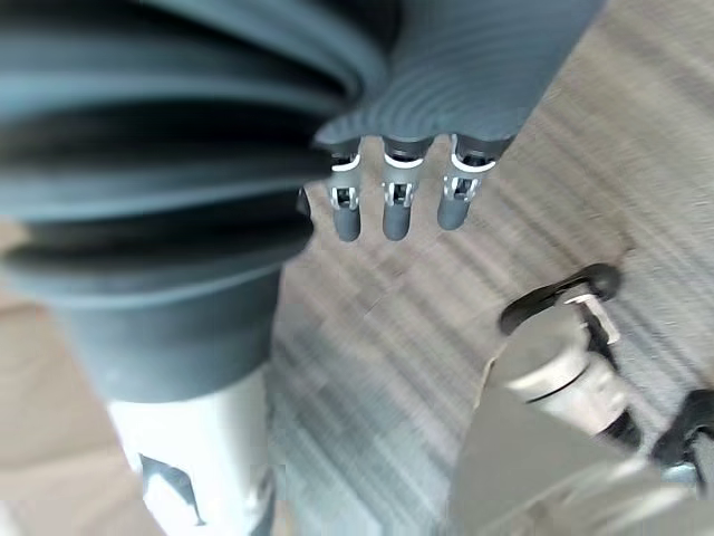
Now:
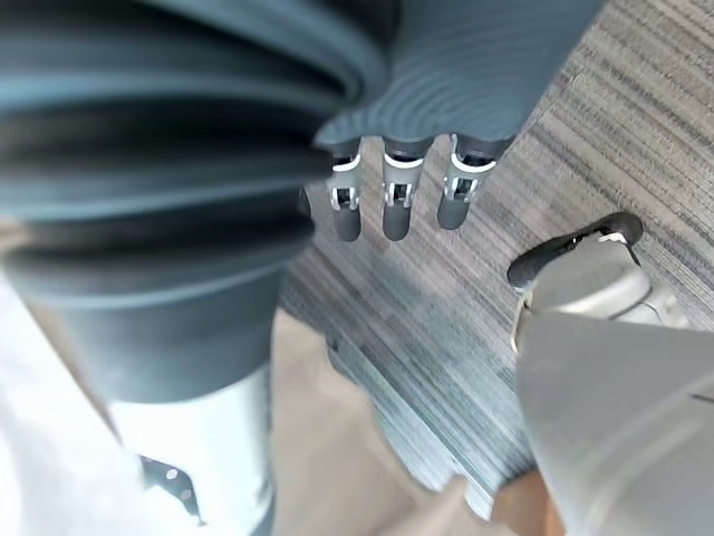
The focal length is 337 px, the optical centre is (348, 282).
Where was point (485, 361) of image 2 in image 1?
[411, 435]
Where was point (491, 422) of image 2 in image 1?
[416, 496]
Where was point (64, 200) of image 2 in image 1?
on the gripper
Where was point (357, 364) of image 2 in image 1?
[293, 432]
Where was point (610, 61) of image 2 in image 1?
[505, 187]
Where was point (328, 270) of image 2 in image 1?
hidden
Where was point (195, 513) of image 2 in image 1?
moved
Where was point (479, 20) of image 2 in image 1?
on the gripper
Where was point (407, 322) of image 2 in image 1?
[342, 393]
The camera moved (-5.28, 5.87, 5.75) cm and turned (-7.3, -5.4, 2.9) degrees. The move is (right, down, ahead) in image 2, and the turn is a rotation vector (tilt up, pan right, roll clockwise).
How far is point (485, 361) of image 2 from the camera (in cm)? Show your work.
In image 1: (411, 435)
Lens distortion: small
Without the rotation = (411, 435) rotated by (7.3, 5.4, -2.9) degrees = (447, 385)
Disparity in x = 447 - 485 = -38 px
Pixels from centre = 447 - 348 = 99 px
Depth = (focal length * move right - pixels from centre * move ahead) / disparity = (337 * (-5.28) - 99 * 5.75) / (-38) = (-1779.36 - 569.25) / (-38) = -2348.61 / (-38) = 61.8 cm
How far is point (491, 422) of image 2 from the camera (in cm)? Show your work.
In image 1: (416, 496)
Lens distortion: small
Without the rotation = (416, 496) rotated by (7.3, 5.4, -2.9) degrees = (453, 440)
Disparity in x = 453 - 491 = -38 px
Pixels from centre = 453 - 348 = 105 px
Depth = (focal length * move right - pixels from centre * move ahead) / disparity = (337 * (-5.28) - 105 * 5.75) / (-38) = (-1779.36 - 603.75) / (-38) = -2383.11 / (-38) = 62.7 cm
